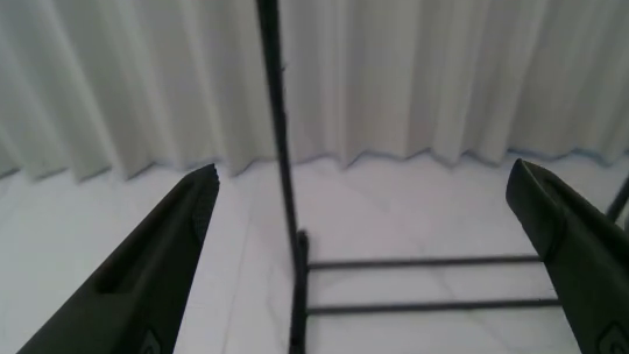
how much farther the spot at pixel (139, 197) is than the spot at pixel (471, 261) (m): 0.31
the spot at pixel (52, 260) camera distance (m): 1.12
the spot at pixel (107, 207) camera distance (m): 1.31
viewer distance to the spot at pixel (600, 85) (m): 1.31
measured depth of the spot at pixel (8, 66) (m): 1.25
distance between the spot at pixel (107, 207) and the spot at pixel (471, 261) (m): 1.18
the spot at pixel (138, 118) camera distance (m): 1.40
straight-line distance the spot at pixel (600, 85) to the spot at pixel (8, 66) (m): 2.01
